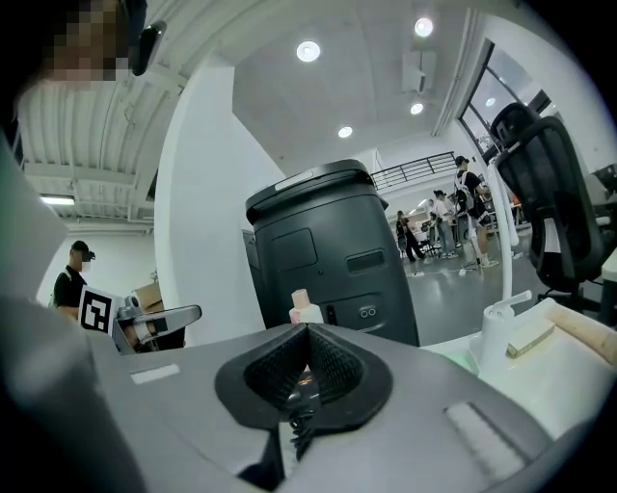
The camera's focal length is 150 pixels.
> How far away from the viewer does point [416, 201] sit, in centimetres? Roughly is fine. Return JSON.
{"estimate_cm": 442}
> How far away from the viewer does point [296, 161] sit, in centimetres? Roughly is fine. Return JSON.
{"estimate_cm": 492}
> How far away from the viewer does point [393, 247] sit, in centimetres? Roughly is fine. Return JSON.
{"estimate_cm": 44}
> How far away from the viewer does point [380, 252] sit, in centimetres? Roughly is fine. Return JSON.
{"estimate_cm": 43}
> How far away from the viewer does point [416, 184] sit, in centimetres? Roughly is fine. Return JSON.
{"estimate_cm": 432}
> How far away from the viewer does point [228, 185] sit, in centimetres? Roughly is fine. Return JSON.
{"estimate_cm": 47}
